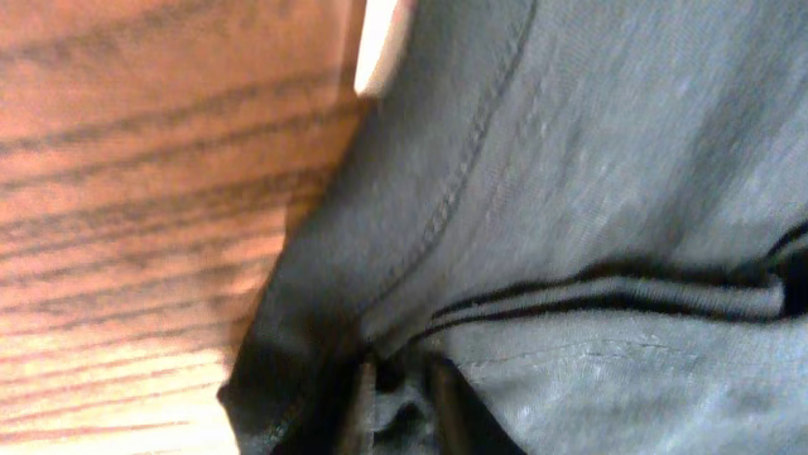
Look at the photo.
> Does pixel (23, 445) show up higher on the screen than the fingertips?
No.
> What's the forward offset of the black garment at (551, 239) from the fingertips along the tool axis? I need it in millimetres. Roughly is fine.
16 mm.
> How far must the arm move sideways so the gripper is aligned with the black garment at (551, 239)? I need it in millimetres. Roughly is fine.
Right by 36 mm.
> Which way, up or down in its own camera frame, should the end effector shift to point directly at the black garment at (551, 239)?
Up.
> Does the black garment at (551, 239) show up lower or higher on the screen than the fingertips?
Higher.
